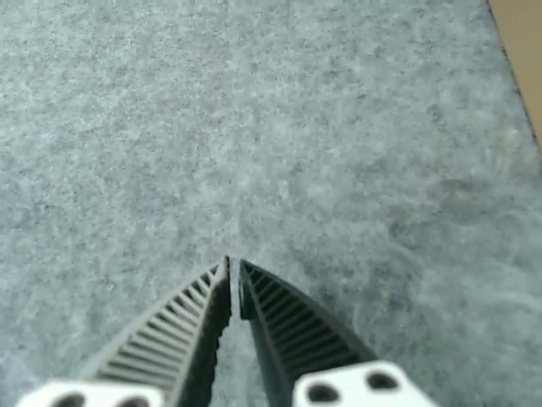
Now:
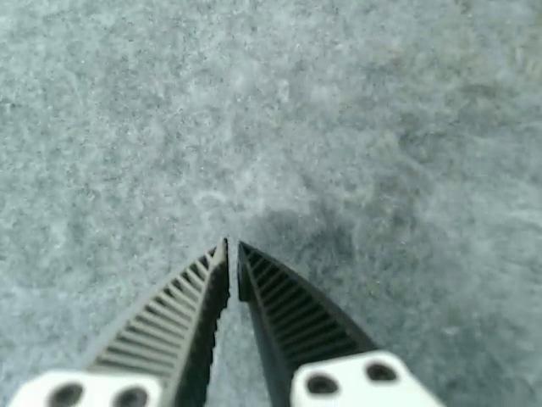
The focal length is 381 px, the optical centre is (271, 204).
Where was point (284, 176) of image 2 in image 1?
[287, 265]
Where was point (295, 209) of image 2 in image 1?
hidden
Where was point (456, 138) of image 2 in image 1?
[441, 226]
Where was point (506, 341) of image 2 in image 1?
out of view
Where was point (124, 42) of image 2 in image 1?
[146, 152]
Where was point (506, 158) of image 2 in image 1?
[488, 244]
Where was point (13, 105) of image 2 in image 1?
[44, 207]
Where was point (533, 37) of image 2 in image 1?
[498, 139]
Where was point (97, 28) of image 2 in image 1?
[123, 140]
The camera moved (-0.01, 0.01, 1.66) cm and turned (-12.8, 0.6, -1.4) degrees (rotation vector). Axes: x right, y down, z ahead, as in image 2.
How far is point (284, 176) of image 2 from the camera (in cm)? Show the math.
Match in image 1: (287, 265)
Lens distortion: small
Corrected for the turn = (287, 265) rotated by (12.8, -0.6, 1.4) degrees = (282, 180)
Disparity in y = 180 - 176 = 4 px, too small to triangulate
Depth by eye ≈ 16.1 cm
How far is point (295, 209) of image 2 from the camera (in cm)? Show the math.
Match in image 1: hidden, so can't triangulate
Depth by eye ≈ 15.7 cm
